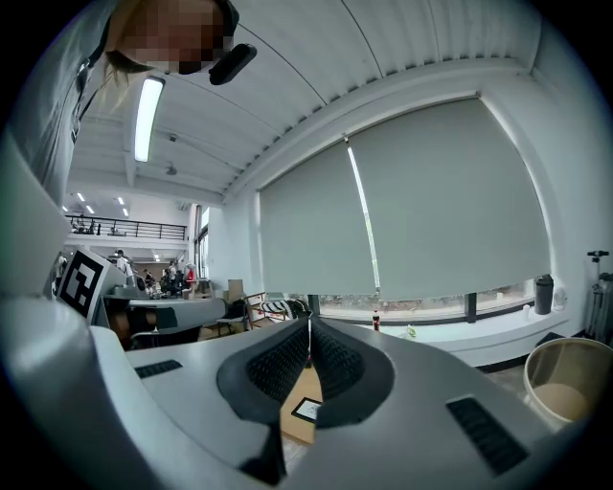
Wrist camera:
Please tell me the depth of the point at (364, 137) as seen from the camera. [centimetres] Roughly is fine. 143
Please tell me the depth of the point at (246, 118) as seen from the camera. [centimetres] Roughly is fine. 142
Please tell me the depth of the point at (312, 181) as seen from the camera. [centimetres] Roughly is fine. 185
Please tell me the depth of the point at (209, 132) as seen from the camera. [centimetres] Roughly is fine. 145
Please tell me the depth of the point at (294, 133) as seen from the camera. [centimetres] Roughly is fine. 169
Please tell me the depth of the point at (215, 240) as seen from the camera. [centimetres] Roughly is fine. 331
